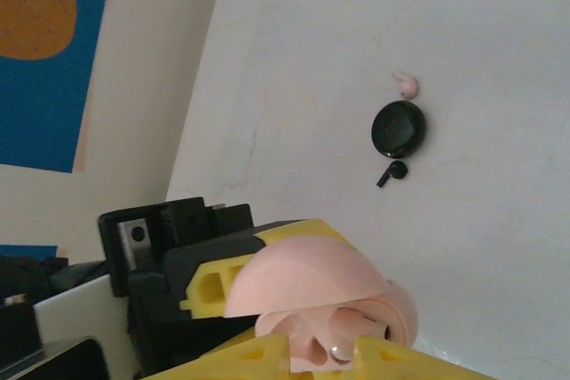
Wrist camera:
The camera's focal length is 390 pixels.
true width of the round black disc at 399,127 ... 48 millimetres
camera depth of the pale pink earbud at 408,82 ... 336 millimetres
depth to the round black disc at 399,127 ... 326 millimetres
